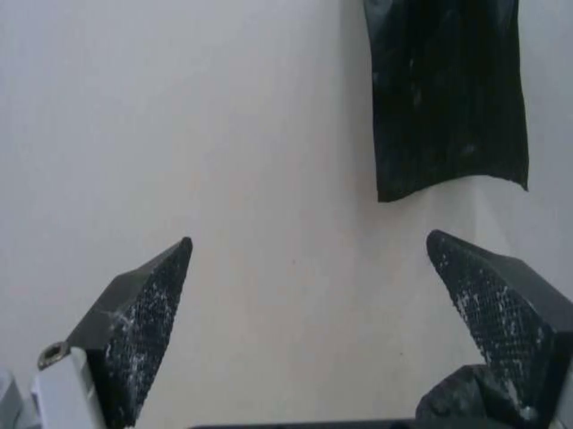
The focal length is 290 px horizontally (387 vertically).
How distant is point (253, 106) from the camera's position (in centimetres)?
45.4

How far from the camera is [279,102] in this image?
45.4 cm

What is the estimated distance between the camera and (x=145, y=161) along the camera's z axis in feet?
1.48

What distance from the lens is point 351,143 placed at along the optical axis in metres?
0.47

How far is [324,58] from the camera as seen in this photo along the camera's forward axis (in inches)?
17.63
